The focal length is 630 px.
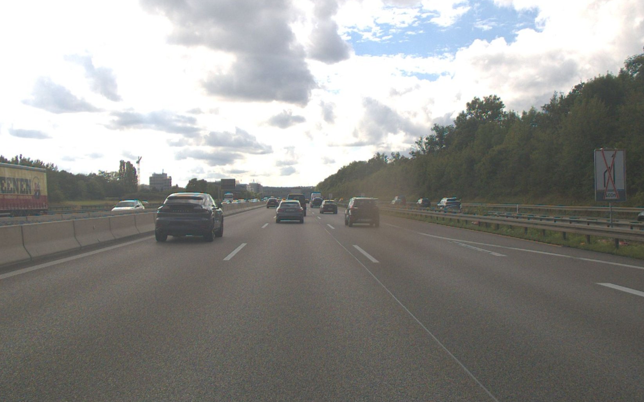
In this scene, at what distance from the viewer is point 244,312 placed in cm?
842

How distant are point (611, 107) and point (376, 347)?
69.5 metres

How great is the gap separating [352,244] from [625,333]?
1417cm

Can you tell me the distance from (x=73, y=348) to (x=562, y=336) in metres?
5.32

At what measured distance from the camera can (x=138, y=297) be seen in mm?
9620

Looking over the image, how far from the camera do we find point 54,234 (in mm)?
16726

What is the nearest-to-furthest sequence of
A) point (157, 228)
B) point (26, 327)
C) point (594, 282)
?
point (26, 327) < point (594, 282) < point (157, 228)

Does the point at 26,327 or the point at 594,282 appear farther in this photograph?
the point at 594,282

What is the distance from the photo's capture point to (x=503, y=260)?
54.0ft

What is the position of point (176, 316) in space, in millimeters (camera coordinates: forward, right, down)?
(8081, -1868, 1410)

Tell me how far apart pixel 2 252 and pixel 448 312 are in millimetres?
10024

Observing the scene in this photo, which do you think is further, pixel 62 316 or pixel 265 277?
pixel 265 277

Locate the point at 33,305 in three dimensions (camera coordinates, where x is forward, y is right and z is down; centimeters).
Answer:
(871, -399, 138)

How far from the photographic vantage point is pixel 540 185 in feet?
224

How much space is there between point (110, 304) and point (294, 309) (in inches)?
103

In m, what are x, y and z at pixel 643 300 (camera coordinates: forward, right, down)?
(9.97, 5.02, 1.48)

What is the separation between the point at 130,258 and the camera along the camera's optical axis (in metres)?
15.9

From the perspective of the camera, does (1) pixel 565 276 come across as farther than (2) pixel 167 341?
Yes

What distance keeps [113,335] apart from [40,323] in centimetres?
124

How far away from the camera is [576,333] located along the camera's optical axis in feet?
24.3

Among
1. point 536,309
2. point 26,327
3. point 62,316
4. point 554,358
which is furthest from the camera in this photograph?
point 536,309

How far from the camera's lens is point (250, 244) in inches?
816

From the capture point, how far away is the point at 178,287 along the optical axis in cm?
1075
